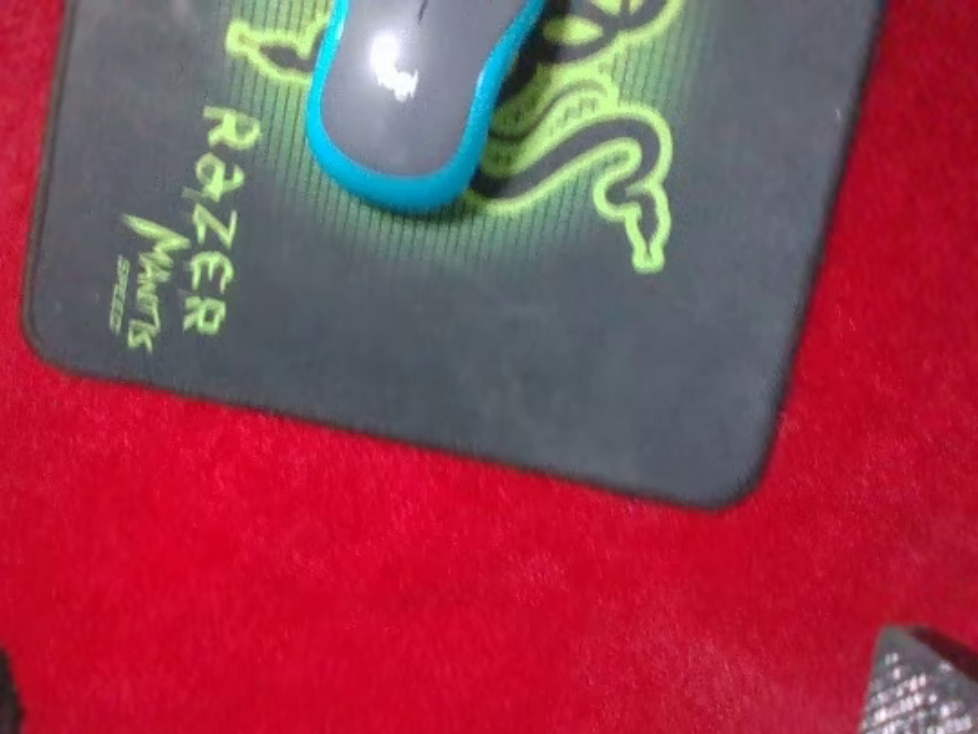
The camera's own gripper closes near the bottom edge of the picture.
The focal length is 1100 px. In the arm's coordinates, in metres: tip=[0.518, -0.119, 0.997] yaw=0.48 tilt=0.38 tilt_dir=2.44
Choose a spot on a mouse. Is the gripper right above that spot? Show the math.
Mouse: pixel (409, 71)
Where the gripper would land: (496, 489)
Error right in the picture ≈ -0.024 m
Error up in the picture ≈ 0.123 m
Picture right, in the arm's axes = (cos(yaw), sin(yaw)) = (cos(0.48), sin(0.48)) = (0.887, 0.462)
Picture up, in the arm's axes = (-sin(yaw), cos(yaw)) = (-0.462, 0.887)
Move = error right · picture right + error up · picture up = -0.024 · (0.887, 0.462) + 0.123 · (-0.462, 0.887) = (-0.078, 0.098) m
Goal = tip + move = (0.518, -0.119) + (-0.078, 0.098) = (0.440, -0.021) m
Length of the move = √((-0.078)² + 0.098²) = 0.125 m
Lined up (within 0.02 m)? 0.125 ≥ 0.02, so no
